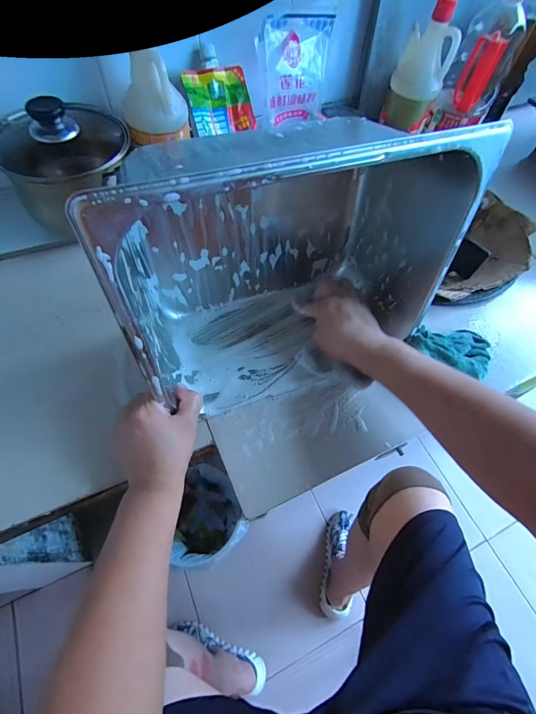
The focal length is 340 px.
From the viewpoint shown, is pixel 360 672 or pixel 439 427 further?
pixel 360 672

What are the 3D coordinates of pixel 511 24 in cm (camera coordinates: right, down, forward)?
(36.6, -50.0, 51.4)

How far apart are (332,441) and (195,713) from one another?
14.82 inches

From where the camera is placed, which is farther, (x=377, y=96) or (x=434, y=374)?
(x=377, y=96)

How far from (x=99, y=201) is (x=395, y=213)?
313mm

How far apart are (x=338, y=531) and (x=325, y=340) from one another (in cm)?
70.5

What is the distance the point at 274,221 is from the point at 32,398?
357mm

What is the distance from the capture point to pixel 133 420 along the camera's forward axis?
327 mm

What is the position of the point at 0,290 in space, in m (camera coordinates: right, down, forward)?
(-0.364, -0.091, 0.461)

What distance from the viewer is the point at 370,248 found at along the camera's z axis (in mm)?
436

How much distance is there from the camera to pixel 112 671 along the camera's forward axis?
9.12 inches

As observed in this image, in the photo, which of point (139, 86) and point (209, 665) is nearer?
point (139, 86)

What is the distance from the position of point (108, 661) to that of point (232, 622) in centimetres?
77.5

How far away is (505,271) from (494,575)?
0.65 meters

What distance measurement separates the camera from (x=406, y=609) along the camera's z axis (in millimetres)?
467

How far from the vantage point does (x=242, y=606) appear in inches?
34.46

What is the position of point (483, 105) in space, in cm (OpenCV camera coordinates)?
(38.1, -44.4, 60.2)

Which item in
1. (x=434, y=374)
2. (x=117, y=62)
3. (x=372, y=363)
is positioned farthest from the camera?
(x=117, y=62)

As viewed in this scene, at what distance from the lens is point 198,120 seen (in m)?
0.52

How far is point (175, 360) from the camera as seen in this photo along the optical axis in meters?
0.40

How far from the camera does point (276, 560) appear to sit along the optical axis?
92.8 centimetres

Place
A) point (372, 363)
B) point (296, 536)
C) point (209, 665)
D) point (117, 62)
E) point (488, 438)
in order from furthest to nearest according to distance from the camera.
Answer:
point (296, 536), point (209, 665), point (117, 62), point (372, 363), point (488, 438)

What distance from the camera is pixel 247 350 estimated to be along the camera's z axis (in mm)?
434
